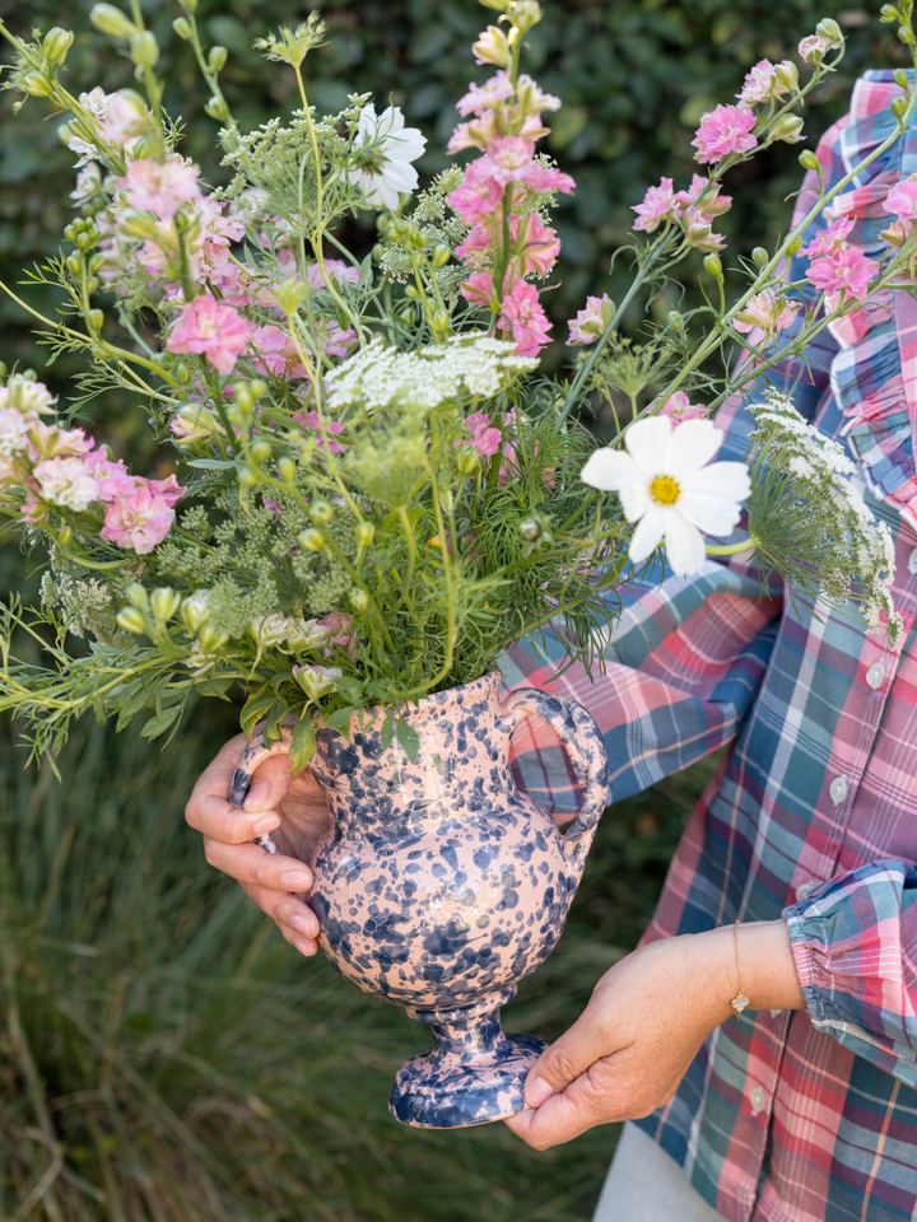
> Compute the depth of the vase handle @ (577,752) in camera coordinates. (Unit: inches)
Approximately 32.6 inches.
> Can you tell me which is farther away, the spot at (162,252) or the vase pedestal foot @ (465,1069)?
The vase pedestal foot @ (465,1069).
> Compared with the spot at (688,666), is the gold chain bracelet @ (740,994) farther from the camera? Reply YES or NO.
NO.
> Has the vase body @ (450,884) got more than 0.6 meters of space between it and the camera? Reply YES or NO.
YES.
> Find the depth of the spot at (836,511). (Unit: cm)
Approximately 72.6 centimeters.
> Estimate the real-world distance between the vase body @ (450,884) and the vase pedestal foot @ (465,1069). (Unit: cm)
Approximately 12.3 centimeters.
